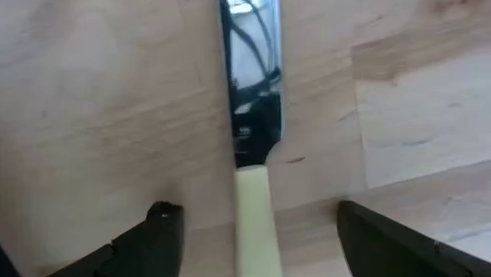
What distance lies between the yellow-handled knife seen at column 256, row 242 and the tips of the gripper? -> 1.1 cm
